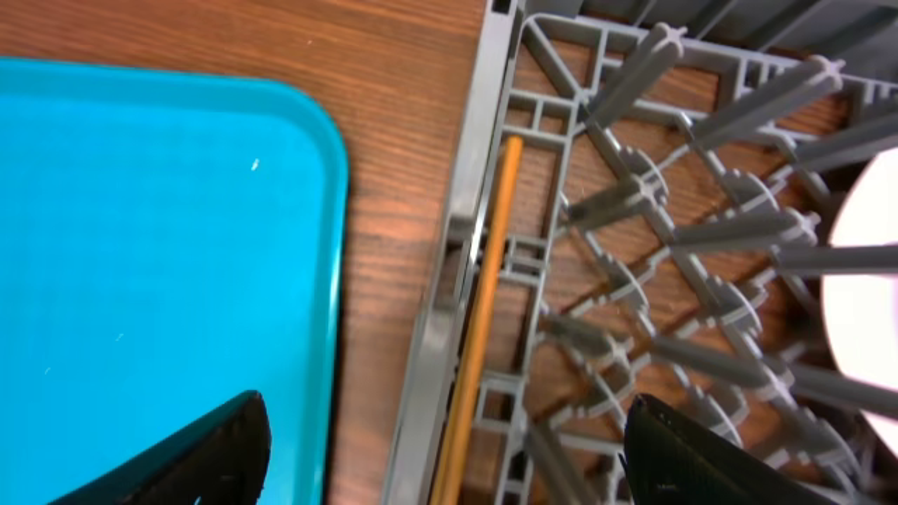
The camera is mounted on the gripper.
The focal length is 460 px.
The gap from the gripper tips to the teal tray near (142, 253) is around 22 cm.
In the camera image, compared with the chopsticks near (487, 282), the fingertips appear lower.
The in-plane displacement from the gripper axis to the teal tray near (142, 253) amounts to 16 cm to the left and 3 cm down.
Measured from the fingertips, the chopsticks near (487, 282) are 11 cm away.
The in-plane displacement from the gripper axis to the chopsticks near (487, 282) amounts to 2 cm to the right and 3 cm down.
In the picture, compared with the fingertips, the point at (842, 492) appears lower.
